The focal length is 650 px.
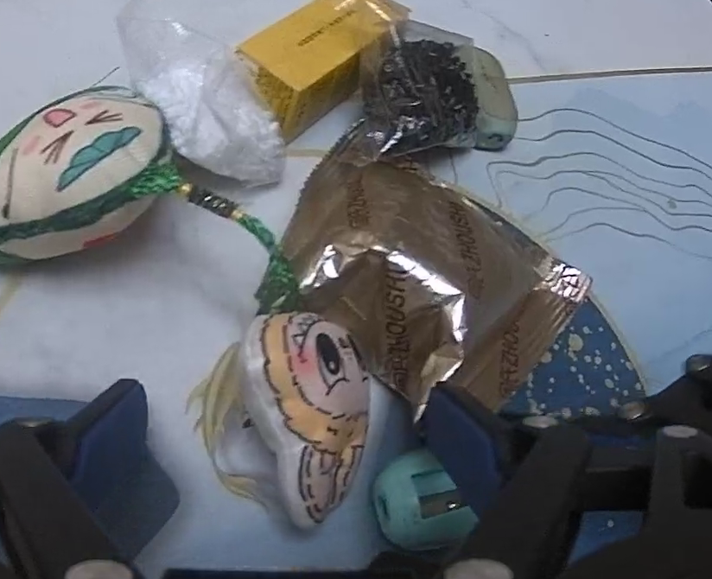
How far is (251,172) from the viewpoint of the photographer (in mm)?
206

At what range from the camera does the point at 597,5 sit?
0.358 metres

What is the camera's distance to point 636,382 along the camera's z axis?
23.3 centimetres

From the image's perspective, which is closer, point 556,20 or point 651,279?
point 651,279

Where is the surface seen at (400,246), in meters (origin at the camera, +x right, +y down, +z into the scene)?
(0.012, -0.011, 0.173)

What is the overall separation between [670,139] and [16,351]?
32.1 cm

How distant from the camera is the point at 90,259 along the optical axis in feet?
0.627

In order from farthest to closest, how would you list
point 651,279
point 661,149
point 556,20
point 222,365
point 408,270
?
point 556,20, point 661,149, point 651,279, point 222,365, point 408,270

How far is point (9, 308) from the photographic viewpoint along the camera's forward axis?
176 mm

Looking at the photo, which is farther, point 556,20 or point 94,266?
point 556,20

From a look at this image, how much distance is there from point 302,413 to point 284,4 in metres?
0.199

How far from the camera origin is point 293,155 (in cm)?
23.3

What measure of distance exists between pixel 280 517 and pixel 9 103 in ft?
0.572

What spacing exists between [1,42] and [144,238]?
0.113 m

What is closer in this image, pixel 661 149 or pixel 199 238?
pixel 199 238

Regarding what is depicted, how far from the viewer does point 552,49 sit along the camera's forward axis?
1.040 feet

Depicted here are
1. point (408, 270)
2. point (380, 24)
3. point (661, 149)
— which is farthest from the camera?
point (661, 149)

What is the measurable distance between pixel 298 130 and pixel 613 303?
14.2 cm

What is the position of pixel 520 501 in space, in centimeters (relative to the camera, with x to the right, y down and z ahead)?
(2.2, 2.8, 8.1)

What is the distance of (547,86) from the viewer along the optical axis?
0.299 meters

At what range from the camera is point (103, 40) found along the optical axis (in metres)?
0.233

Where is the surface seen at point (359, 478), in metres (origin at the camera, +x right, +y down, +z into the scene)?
(0.002, 0.056, 0.185)

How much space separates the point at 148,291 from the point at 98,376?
3.2 centimetres
